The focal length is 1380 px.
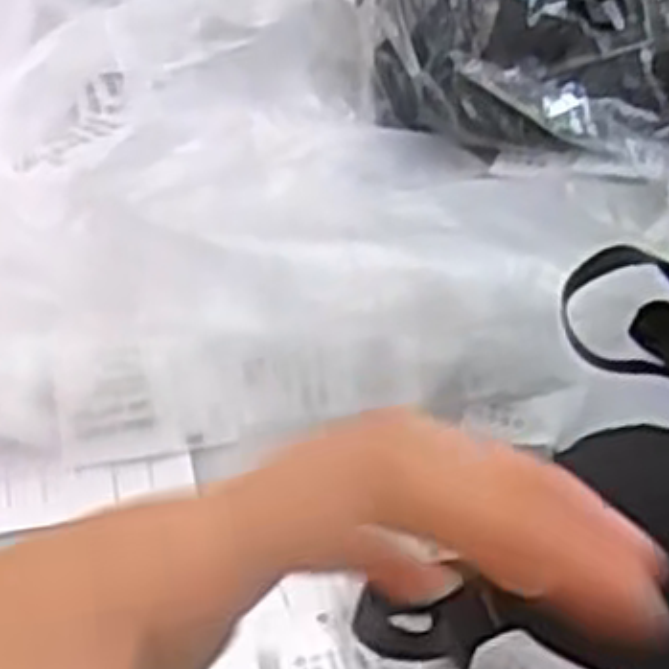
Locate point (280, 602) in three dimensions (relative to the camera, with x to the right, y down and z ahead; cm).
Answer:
(-1.6, 7.9, 41.8)

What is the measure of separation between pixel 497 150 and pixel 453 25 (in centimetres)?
5.0

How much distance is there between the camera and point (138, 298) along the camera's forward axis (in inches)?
16.59

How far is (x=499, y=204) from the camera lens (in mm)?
465

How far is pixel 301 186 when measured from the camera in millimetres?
464

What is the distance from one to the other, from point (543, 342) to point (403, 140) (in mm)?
118

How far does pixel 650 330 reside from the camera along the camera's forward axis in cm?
40.8

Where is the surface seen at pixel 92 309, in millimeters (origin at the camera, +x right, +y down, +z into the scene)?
(-75, -8, 427)

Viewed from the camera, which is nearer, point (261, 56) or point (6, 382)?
point (6, 382)

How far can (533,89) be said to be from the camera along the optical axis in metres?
0.505

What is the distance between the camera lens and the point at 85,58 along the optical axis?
47.6 cm

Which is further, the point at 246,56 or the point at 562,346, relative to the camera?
the point at 246,56

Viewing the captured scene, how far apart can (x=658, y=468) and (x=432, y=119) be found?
188 millimetres

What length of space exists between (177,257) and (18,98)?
0.319 feet

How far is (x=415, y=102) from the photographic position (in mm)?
522

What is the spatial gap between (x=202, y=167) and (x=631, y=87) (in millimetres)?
171

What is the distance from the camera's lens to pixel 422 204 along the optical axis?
17.82 inches

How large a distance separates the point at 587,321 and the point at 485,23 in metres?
0.130

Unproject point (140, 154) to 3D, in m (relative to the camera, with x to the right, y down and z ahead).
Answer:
(-0.059, -0.055, 0.419)

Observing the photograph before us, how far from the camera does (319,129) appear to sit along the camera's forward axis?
485mm

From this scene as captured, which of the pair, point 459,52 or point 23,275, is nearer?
point 23,275
